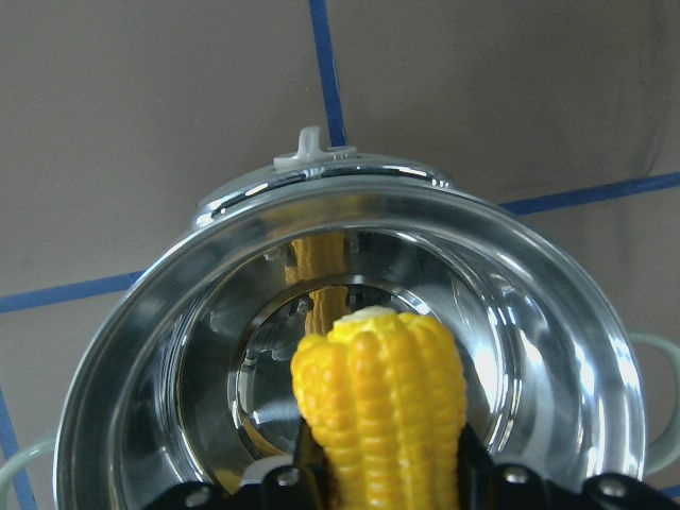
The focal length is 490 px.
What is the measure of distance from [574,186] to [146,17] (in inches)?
11.48

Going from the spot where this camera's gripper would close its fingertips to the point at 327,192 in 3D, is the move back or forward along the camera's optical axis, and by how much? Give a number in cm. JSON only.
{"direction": "forward", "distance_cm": 2.6}

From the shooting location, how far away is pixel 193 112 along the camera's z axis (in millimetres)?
300

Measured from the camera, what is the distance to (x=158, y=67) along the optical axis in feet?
0.963

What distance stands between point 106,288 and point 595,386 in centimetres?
28.0

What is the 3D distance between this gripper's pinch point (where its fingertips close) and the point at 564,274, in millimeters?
100

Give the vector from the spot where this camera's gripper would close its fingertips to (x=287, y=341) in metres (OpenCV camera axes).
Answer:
(-0.044, -0.009, 0.119)

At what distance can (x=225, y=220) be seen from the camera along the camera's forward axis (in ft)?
0.600

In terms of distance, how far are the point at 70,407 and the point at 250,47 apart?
0.221 metres

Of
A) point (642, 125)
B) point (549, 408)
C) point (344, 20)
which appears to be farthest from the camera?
point (642, 125)

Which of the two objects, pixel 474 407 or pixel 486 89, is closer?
pixel 474 407

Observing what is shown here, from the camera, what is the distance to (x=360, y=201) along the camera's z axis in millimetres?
190

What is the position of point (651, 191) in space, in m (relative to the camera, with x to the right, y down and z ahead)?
(0.213, -0.043, 0.340)

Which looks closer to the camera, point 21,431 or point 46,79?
point 46,79

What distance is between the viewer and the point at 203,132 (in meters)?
0.302

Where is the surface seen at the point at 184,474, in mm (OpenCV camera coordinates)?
(-80, 110, 246)

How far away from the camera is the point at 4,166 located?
0.293 meters

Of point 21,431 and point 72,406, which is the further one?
point 21,431

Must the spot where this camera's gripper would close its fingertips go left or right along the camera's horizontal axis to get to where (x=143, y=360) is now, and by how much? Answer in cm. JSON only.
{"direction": "left", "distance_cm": 9.1}

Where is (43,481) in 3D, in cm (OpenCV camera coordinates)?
(-20.1, 15.2, 32.5)

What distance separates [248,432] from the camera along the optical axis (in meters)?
0.283

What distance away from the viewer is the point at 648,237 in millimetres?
345

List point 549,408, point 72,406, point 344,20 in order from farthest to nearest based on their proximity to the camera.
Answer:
1. point 344,20
2. point 549,408
3. point 72,406

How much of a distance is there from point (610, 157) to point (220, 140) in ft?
0.848

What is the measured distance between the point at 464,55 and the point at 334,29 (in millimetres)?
84

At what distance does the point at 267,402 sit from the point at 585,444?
16.7cm

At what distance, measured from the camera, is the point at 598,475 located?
0.355 feet
